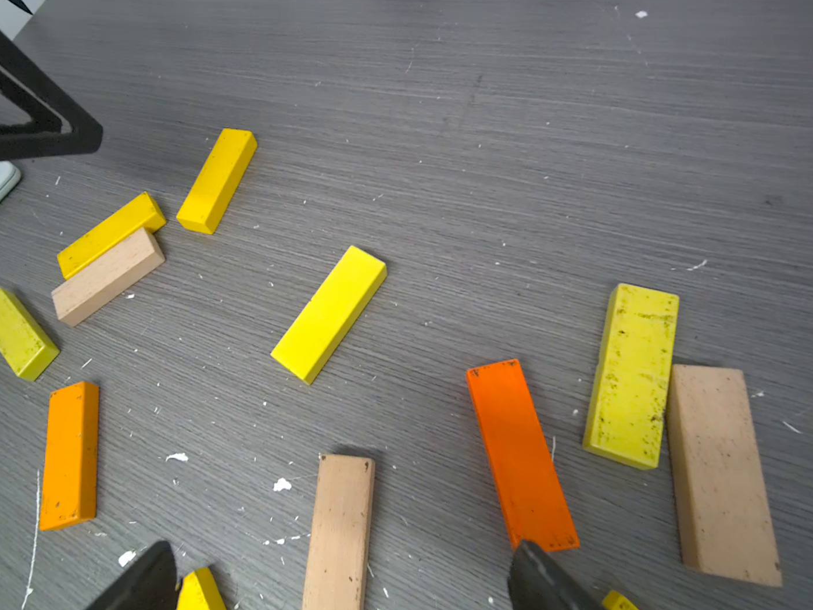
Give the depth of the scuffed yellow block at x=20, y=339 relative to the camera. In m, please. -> 0.312
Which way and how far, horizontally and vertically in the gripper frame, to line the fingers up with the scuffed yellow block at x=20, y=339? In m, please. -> 0.269 left and 0.053 down
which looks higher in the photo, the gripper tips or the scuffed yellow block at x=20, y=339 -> the scuffed yellow block at x=20, y=339
